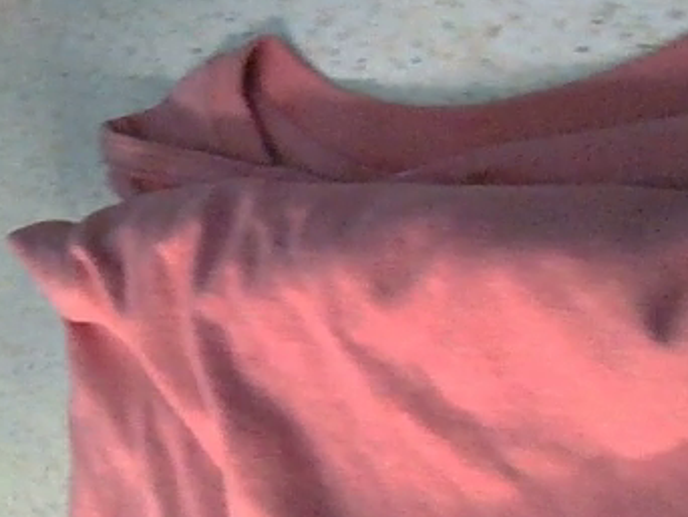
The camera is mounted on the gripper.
### Give me the range from the camera to point 367,121. I need it in cm.
About 23 centimetres

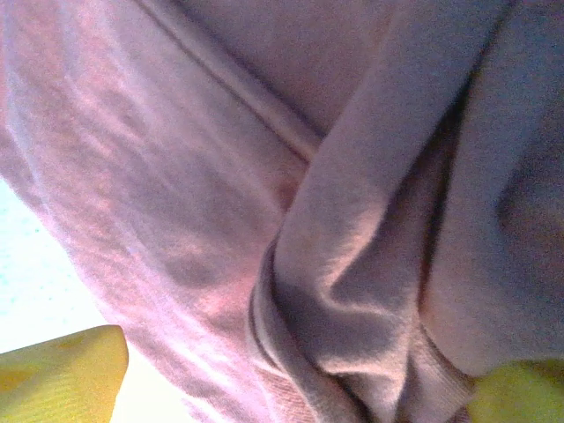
### Give me the range from the camera to point 499,196. I need it in cm.
About 7 centimetres

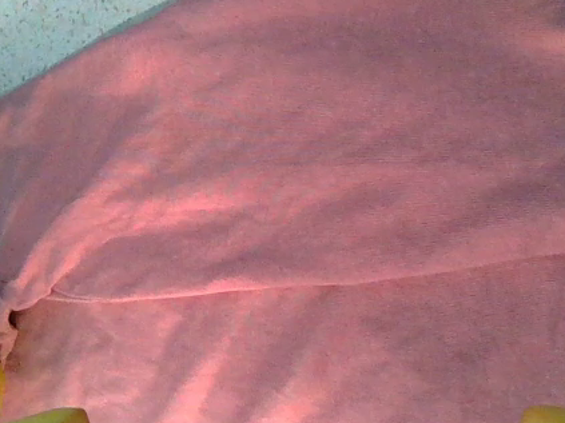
### Give me the range from the camera to point 43,367. I need it in cm.
About 35 centimetres

